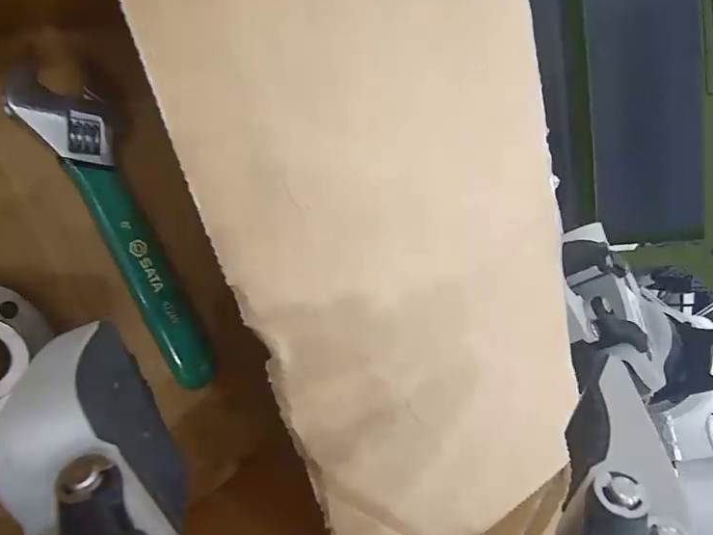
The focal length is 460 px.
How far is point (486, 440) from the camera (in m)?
0.163
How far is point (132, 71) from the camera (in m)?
0.203
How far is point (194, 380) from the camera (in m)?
0.224
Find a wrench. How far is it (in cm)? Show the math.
Position in the image: (75, 125)
Edge pixels: (25, 60), (208, 346)
Size in the image = sqrt((208 - 25)**2 + (346 - 60)**2) = 340 px
Real size ~ 14.0 cm
Distance from the camera = focal length * real size / size in the image = 460 * 14.0 / 340 = 18.9 cm
